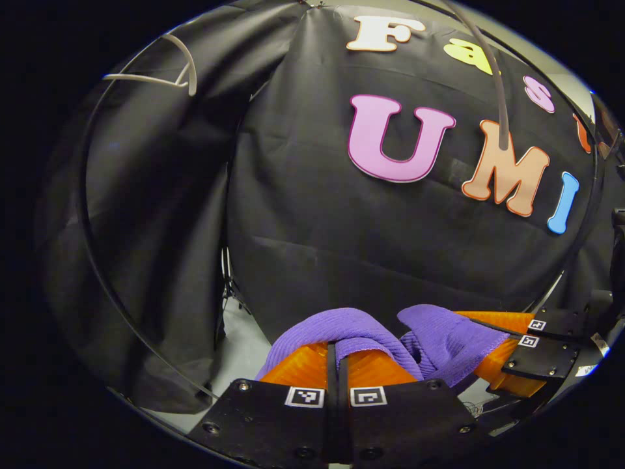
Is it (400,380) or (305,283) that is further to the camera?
(305,283)

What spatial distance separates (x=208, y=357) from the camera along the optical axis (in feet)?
2.076

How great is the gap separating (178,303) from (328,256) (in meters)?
0.512

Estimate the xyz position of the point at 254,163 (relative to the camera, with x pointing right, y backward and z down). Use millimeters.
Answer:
(-197, -633, -261)

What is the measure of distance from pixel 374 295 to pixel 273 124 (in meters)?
0.721

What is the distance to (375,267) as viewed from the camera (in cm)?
62.2

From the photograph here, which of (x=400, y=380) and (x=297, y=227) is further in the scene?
(x=297, y=227)

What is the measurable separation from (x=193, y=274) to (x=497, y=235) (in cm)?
96.7

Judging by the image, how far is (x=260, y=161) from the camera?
626 mm

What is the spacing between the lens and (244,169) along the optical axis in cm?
64.5

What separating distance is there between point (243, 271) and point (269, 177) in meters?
0.403

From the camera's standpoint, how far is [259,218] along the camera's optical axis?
67.4cm

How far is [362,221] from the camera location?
593 millimetres

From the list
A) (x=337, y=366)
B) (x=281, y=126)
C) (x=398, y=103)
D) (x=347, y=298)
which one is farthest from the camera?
(x=347, y=298)

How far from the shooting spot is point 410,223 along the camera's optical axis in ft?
1.808

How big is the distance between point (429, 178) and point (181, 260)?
759 mm

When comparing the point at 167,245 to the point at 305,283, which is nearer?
the point at 167,245

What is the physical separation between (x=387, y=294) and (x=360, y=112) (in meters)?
0.660

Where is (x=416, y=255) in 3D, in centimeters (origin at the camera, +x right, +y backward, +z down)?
(31.6, -57.2, 7.3)

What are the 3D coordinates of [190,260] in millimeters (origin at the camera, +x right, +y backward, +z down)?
(-377, -557, 88)

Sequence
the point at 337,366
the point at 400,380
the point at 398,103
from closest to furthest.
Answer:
the point at 400,380, the point at 337,366, the point at 398,103

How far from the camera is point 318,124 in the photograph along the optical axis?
0.542 meters

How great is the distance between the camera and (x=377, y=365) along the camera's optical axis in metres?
0.085
